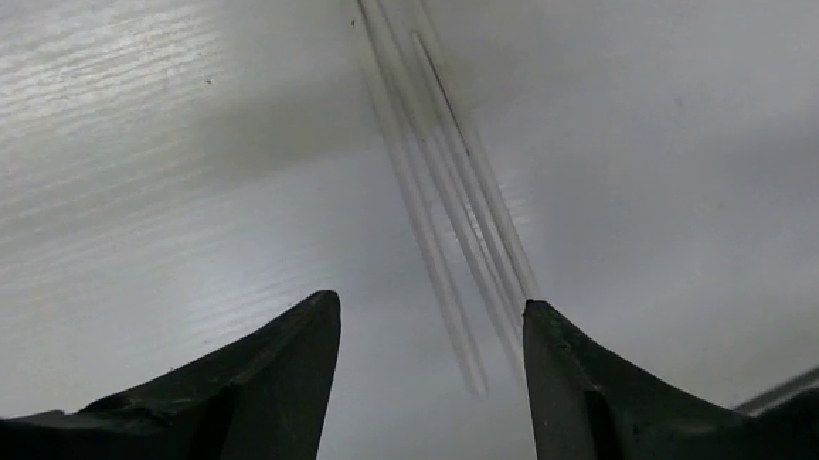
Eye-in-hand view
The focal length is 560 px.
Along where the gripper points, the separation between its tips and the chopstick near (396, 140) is 3.5 inches.
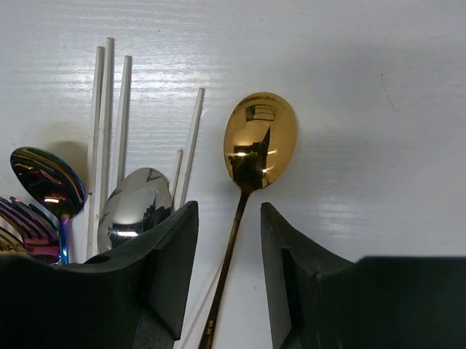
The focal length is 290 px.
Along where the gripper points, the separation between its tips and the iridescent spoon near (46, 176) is 0.8 inches.
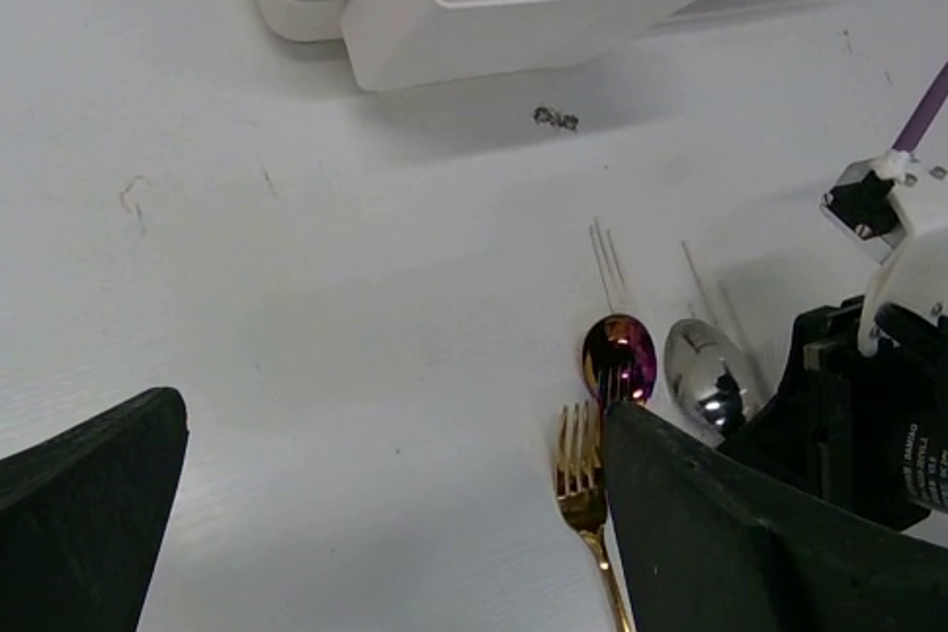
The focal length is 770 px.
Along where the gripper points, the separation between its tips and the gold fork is 4.4 inches.
